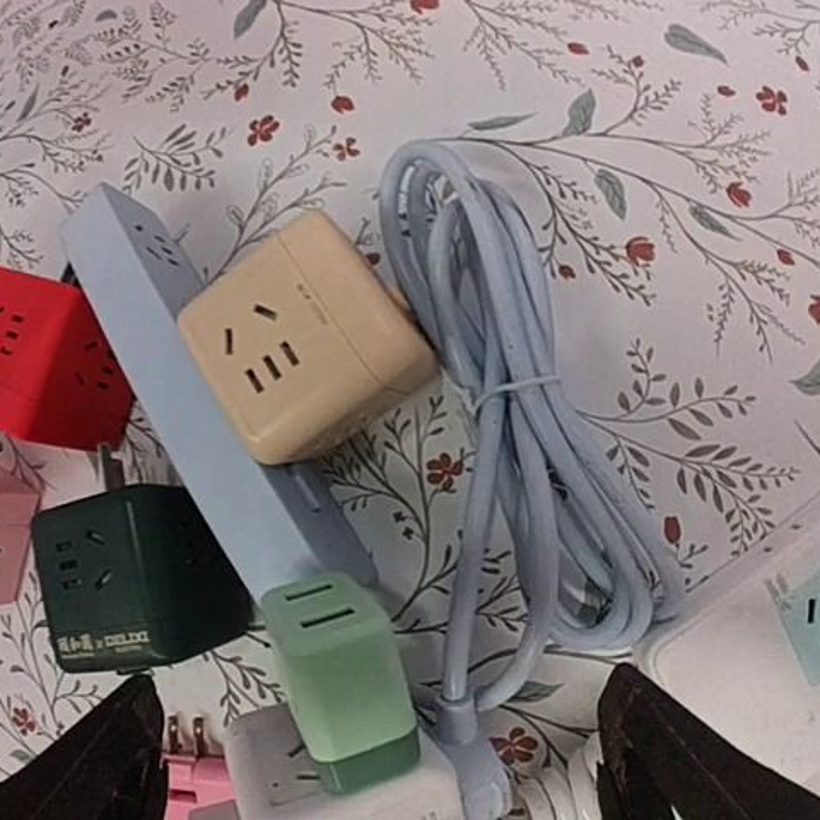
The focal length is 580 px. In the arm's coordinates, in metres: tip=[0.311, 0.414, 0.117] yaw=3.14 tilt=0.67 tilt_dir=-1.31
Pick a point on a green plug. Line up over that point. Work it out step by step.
Green plug: pixel (333, 641)
Going straight down, the gripper lands at: (403, 674)
Error right in the image ≈ -0.014 m
Error up in the image ≈ 0.007 m
Image right, in the arm's axes = (cos(yaw), sin(yaw)) = (cos(3.14), sin(3.14)) = (-1.000, 0.002)
Image up, in the arm's axes = (-sin(yaw), cos(yaw)) = (-0.002, -1.000)
Move = error right × image right + error up × image up = -0.014 × (-1.000, 0.002) + 0.007 × (-0.002, -1.000) = (0.014, -0.007) m
New position = tip + move = (0.311, 0.414) + (0.014, -0.007) = (0.325, 0.407) m
Length of the move = √(0.014² + (-0.007)²) = 0.016 m
Already lined up (within 0.02 m)? 0.016 < 0.02, so yes
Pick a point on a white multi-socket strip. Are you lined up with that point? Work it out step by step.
White multi-socket strip: pixel (790, 653)
Going straight down, the gripper lands at: (403, 674)
Error right in the image ≈ 0.114 m
Error up in the image ≈ -0.017 m (as if seen from straight overhead; perspective puts the point's pixel above the landing spot)
Image right, in the arm's axes = (cos(yaw), sin(yaw)) = (cos(3.14), sin(3.14)) = (-1.000, 0.002)
Image up, in the arm's axes = (-sin(yaw), cos(yaw)) = (-0.002, -1.000)
Move = error right × image right + error up × image up = 0.114 × (-1.000, 0.002) + (-0.017) × (-0.002, -1.000) = (-0.114, 0.017) m
New position = tip + move = (0.311, 0.414) + (-0.114, 0.017) = (0.197, 0.431) m
Length of the move = √((-0.114)² + 0.017²) = 0.115 m
Lined up (within 0.02 m)? 0.115 ≥ 0.02, so no
